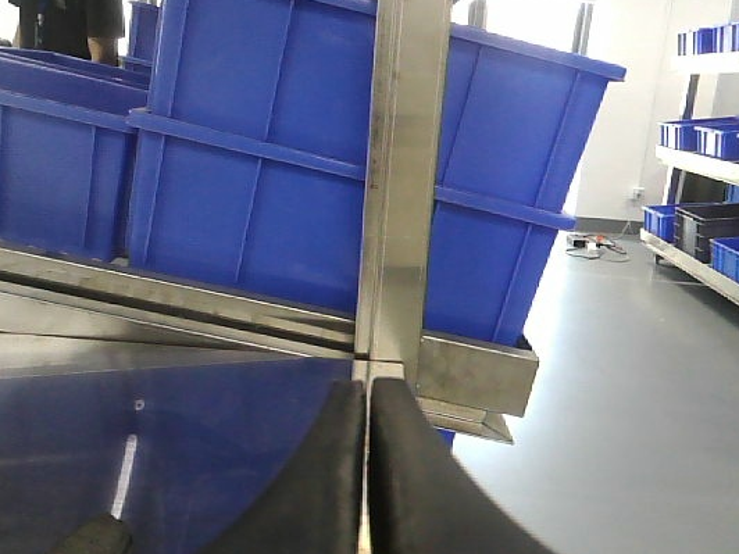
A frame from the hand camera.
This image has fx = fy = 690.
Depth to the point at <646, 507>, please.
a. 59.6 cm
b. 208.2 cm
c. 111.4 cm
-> b. 208.2 cm
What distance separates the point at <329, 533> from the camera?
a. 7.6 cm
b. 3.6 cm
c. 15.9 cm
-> a. 7.6 cm
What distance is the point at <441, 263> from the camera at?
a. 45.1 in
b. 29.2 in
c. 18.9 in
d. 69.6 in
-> b. 29.2 in
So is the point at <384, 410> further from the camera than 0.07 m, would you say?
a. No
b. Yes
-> b. Yes
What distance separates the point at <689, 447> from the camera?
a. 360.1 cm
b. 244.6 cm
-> b. 244.6 cm
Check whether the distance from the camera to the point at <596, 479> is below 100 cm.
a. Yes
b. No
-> b. No
